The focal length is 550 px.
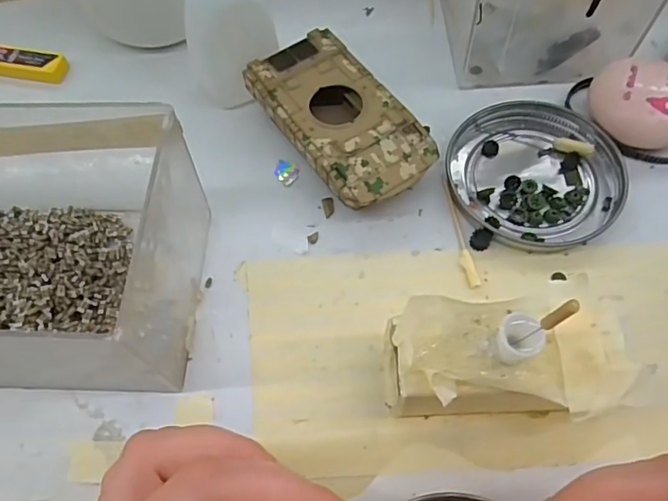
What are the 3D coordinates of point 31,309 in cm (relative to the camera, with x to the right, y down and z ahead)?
(-12.3, 2.4, 22.5)

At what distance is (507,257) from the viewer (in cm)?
24.4

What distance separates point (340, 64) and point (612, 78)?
12.9 cm

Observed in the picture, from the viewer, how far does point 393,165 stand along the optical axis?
0.243 meters

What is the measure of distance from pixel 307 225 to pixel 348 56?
8.7cm

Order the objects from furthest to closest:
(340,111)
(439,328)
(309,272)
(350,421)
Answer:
(340,111), (309,272), (350,421), (439,328)

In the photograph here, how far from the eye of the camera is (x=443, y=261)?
24.3cm

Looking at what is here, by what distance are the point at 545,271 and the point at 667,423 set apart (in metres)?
0.072

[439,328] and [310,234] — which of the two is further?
[310,234]

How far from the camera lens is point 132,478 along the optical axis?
139mm

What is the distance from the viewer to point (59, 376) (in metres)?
0.223

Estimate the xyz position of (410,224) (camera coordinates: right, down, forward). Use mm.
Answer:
(35, -12, 254)

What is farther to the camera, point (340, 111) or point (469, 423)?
point (340, 111)

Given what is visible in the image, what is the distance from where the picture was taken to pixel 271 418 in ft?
0.705

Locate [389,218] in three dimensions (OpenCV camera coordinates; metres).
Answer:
(0.026, -0.015, 0.255)

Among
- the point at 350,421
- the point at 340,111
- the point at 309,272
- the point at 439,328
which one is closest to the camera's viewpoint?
the point at 439,328

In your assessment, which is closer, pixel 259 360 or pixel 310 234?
pixel 259 360

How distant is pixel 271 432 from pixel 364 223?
0.100 meters

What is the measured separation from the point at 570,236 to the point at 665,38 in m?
0.138

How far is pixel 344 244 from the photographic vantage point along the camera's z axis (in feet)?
0.819

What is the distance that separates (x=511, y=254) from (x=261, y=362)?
0.118m

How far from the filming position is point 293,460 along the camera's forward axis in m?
0.208

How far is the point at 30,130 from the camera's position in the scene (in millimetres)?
212
